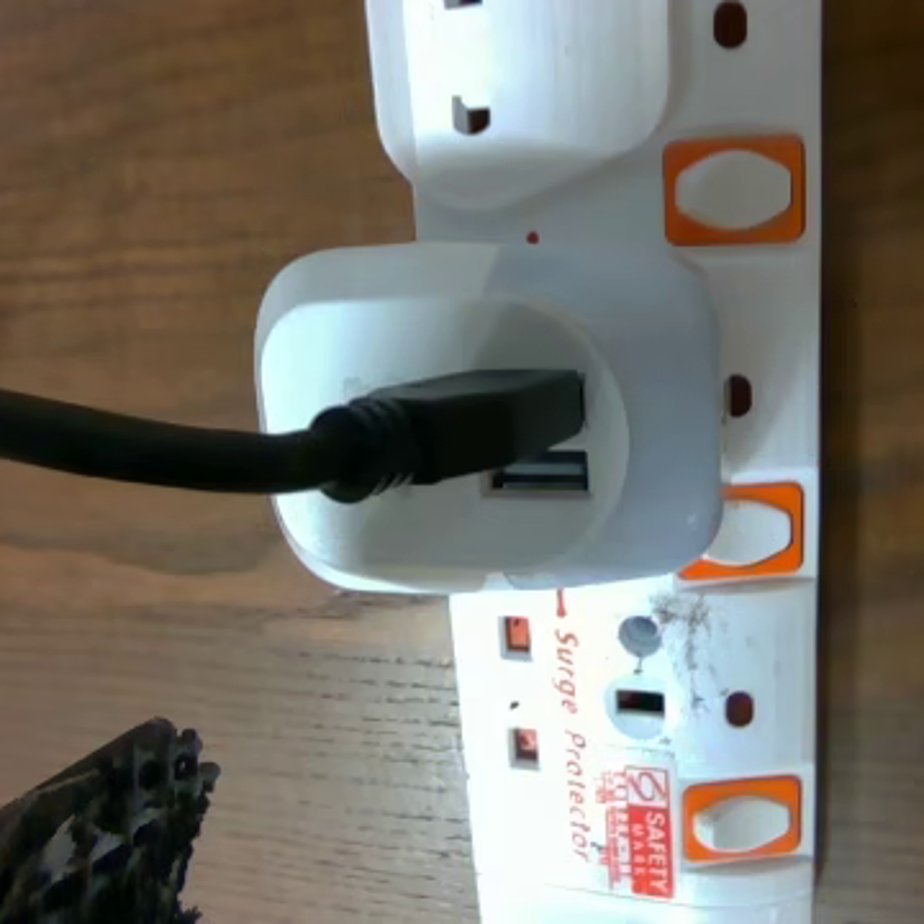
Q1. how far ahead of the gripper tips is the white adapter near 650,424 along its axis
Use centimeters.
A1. 2.2 cm in the pointing direction.

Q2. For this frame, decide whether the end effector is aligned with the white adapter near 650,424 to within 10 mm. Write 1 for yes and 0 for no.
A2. 0

